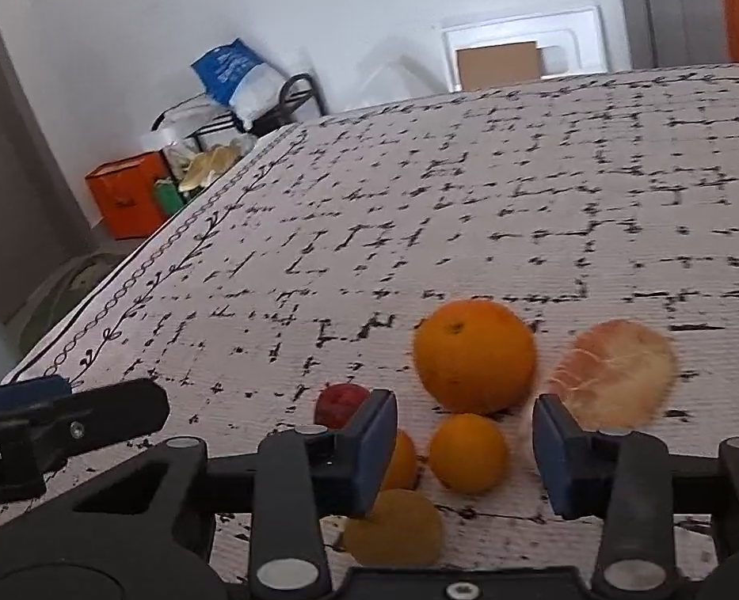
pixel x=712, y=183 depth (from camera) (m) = 0.252
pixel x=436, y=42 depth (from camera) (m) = 1.643
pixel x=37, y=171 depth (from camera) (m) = 2.352
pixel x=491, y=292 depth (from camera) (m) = 0.248
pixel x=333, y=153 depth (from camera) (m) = 0.449
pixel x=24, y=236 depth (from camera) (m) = 2.367
